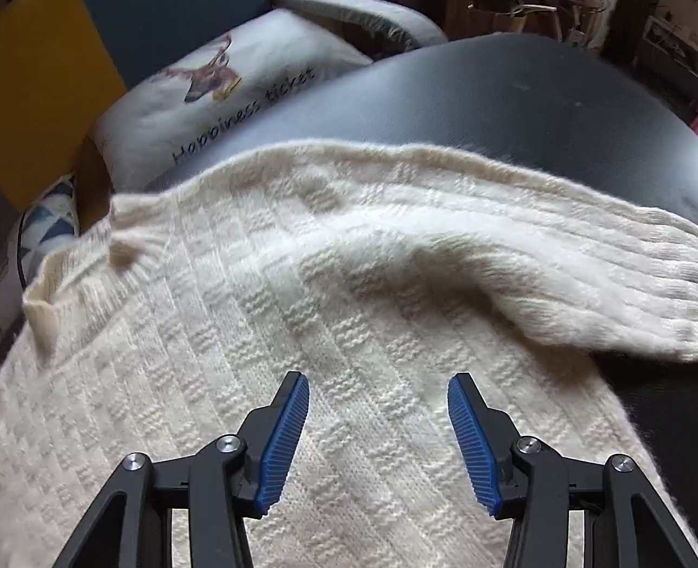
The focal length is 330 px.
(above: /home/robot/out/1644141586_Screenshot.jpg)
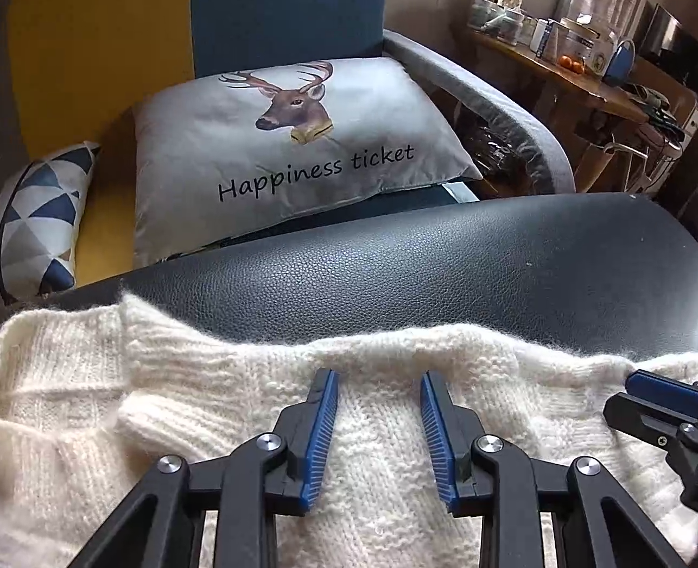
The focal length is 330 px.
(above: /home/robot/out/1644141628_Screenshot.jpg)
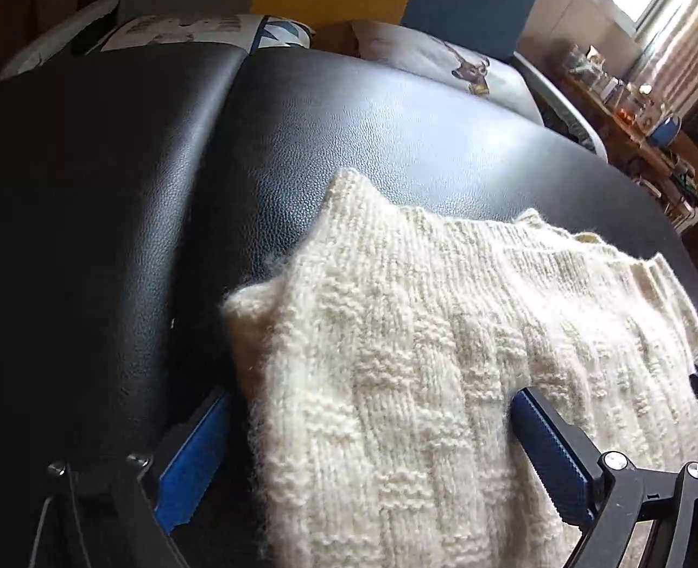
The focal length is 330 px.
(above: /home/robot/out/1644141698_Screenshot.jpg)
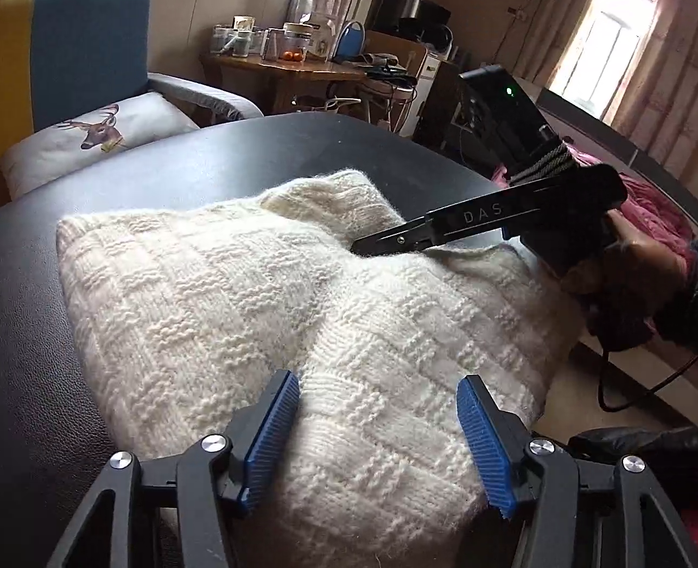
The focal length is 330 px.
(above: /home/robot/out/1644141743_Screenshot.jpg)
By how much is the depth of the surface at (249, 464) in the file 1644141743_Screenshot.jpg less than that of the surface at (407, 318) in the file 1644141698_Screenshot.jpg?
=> 5.4 centimeters
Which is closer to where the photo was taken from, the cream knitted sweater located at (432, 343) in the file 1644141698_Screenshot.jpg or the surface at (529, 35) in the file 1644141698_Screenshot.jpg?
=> the cream knitted sweater located at (432, 343) in the file 1644141698_Screenshot.jpg
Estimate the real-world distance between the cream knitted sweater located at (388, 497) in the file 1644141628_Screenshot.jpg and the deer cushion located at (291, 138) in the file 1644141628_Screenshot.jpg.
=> 41.5 centimeters
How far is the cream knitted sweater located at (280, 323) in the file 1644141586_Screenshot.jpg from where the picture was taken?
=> 16.1 centimeters
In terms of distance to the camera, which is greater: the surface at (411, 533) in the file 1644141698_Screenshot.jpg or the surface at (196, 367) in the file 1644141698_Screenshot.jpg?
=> the surface at (196, 367) in the file 1644141698_Screenshot.jpg
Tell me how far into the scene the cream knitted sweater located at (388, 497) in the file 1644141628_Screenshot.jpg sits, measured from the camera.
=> 9.3 centimeters
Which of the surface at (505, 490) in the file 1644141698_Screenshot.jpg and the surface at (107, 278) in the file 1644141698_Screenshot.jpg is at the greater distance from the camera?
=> the surface at (107, 278) in the file 1644141698_Screenshot.jpg
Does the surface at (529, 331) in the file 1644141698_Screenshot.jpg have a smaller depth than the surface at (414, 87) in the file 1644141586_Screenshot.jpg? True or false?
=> true
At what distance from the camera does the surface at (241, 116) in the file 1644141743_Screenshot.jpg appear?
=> 63.0 centimeters
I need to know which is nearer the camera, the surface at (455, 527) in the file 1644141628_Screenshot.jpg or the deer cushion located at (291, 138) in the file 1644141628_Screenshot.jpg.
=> the surface at (455, 527) in the file 1644141628_Screenshot.jpg
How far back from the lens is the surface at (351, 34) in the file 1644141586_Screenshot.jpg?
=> 51.2 centimeters
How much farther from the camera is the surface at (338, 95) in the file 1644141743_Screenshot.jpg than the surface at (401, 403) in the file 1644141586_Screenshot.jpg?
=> 121.1 centimeters
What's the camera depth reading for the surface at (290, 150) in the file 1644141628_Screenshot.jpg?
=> 40.4 centimeters
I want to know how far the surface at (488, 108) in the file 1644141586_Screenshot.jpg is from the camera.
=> 23.6 centimeters
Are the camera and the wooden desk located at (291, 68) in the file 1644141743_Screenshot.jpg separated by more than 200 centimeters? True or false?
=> false
